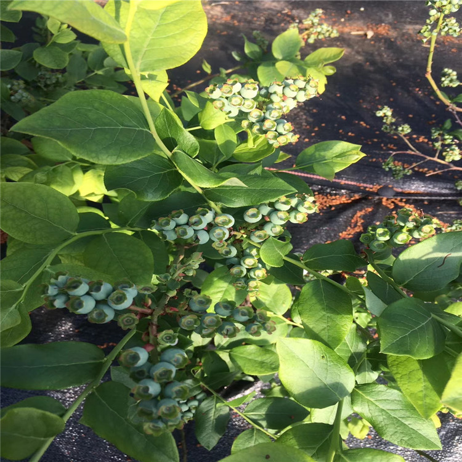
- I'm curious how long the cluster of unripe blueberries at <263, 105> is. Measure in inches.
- Probably 2.1 inches.
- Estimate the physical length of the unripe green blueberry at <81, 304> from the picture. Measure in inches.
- 0.5 inches end to end.
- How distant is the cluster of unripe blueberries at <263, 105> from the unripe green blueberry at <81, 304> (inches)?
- It comes to 5.6 inches.
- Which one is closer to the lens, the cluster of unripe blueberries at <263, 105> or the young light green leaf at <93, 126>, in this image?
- Pretty sure it's the young light green leaf.
